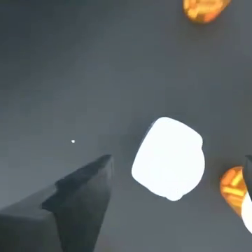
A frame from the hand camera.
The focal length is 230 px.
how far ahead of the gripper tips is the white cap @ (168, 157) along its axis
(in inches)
0.4
